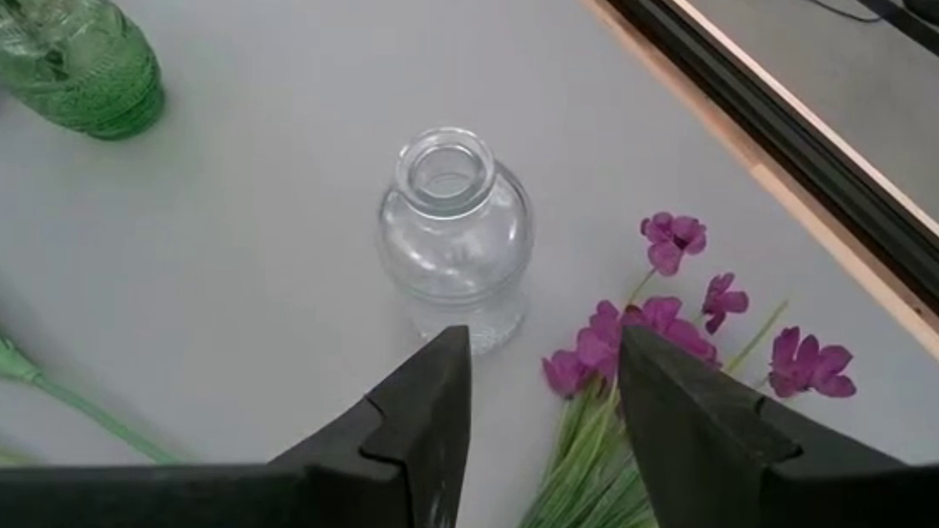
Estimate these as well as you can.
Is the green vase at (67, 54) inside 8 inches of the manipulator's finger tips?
No.
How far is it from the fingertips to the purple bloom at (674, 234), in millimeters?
171 millimeters.
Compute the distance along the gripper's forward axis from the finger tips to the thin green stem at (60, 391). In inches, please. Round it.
6 inches.
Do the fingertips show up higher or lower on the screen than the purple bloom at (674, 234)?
Lower.
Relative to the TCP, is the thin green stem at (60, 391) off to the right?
No.
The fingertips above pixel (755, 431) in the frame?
Yes.
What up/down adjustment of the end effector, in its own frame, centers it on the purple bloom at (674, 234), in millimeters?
Down: 25 millimeters.
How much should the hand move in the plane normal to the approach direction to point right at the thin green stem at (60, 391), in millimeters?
Left: 233 millimeters / down: 107 millimeters.
